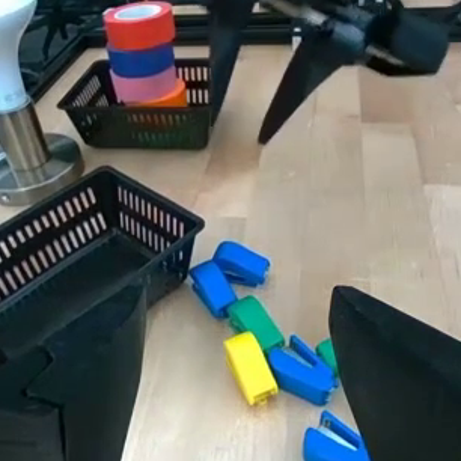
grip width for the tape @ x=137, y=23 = 60 mm
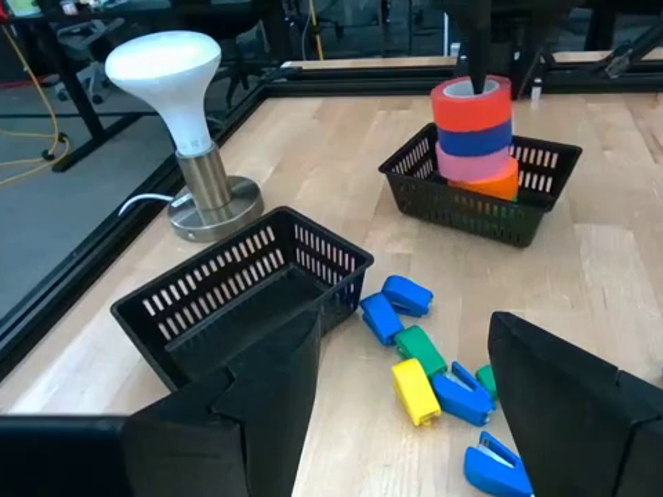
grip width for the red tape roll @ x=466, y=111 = 61 mm
